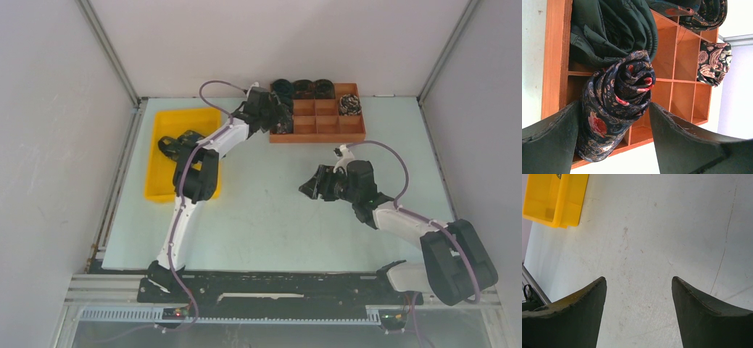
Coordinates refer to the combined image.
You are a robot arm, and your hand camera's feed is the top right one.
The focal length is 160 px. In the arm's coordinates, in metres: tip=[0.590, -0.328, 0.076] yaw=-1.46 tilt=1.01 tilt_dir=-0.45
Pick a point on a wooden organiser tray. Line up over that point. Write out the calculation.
Wooden organiser tray: at (556, 54)
Where the gripper would land: (583, 98)
Gap right in the picture: about -0.045 m
Gap up in the picture: about 0.047 m
Picture right, in the arm's axes = (cos(yaw), sin(yaw)) = (cos(-1.46), sin(-1.46)) = (0.111, -0.994)
Picture up, in the arm's axes = (-sin(yaw), cos(yaw)) = (0.994, 0.111)
Move = gap right * picture right + gap up * picture up = -0.045 * (0.111, -0.994) + 0.047 * (0.994, 0.111) = (0.042, 0.050) m
New position = tip + move = (0.590, -0.328) + (0.042, 0.050) = (0.632, -0.278) m
Distance to move = sqrt(0.042^2 + 0.050^2) = 0.065 m
Lined up before moving (within 0.02 m)? 0.065 >= 0.02, so no
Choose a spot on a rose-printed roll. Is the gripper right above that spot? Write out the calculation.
Rose-printed roll: at (714, 61)
Where the gripper would land: (583, 98)
Gap right in the picture: about 0.222 m
Gap up in the picture: about 0.053 m
Picture right, in the arm's axes = (cos(yaw), sin(yaw)) = (cos(-1.46), sin(-1.46)) = (0.111, -0.994)
Picture up, in the arm's axes = (-sin(yaw), cos(yaw)) = (0.994, 0.111)
Move = gap right * picture right + gap up * picture up = 0.222 * (0.111, -0.994) + 0.053 * (0.994, 0.111) = (0.077, -0.215) m
New position = tip + move = (0.590, -0.328) + (0.077, -0.215) = (0.667, -0.543) m
Distance to move = sqrt(0.077^2 + (-0.215)^2) = 0.228 m
Lined up (within 0.02 m)? 0.228 >= 0.02, so no
